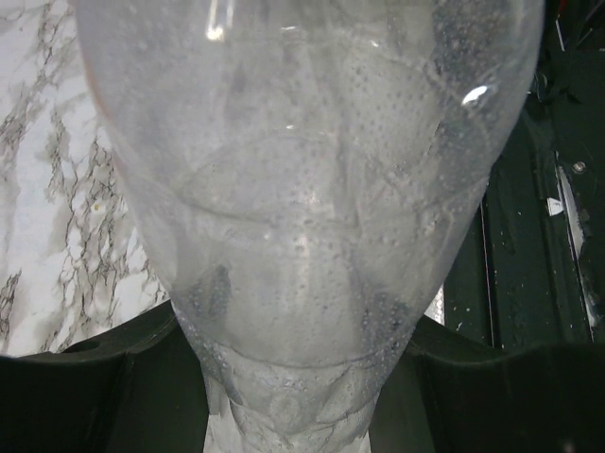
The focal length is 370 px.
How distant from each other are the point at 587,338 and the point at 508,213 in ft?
0.352

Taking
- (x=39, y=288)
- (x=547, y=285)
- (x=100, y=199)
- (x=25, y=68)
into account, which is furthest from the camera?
(x=25, y=68)

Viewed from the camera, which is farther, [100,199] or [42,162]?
[42,162]

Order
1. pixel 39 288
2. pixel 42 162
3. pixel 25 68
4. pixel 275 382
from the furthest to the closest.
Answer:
pixel 25 68
pixel 42 162
pixel 39 288
pixel 275 382

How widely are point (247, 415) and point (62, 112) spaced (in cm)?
47.4

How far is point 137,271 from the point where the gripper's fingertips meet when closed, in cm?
22.6

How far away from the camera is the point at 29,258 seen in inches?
13.57

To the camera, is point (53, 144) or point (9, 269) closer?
point (9, 269)

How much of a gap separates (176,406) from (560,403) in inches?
3.35

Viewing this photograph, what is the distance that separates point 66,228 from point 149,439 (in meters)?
0.342

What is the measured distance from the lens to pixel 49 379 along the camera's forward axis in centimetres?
4.7

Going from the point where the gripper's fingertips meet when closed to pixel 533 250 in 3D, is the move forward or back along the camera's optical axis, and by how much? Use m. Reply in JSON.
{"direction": "forward", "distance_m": 0.143}

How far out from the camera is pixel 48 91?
0.437 metres

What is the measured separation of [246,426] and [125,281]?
29.3 cm

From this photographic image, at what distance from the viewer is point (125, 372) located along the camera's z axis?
0.214 ft

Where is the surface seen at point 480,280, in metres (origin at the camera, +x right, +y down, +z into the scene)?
(0.139, 0.040, 0.292)

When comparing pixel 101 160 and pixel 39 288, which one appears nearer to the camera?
pixel 39 288

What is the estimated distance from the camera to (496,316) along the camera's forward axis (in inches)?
10.93

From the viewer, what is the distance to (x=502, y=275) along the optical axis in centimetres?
28.9

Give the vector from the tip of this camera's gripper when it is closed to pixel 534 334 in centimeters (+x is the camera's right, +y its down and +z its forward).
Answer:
(17.4, 5.7, 11.8)

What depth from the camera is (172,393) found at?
89 millimetres

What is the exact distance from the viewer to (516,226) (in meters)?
0.302

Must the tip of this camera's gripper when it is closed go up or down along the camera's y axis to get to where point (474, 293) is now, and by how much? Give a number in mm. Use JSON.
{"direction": "down", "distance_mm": 30}

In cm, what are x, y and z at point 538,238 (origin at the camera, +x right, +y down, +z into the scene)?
(18.8, 0.6, 29.6)

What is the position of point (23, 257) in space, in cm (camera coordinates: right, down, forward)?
(-26.6, 2.5, 34.5)

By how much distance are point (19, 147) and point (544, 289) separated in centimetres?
53.2

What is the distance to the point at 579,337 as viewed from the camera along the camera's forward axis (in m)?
0.261
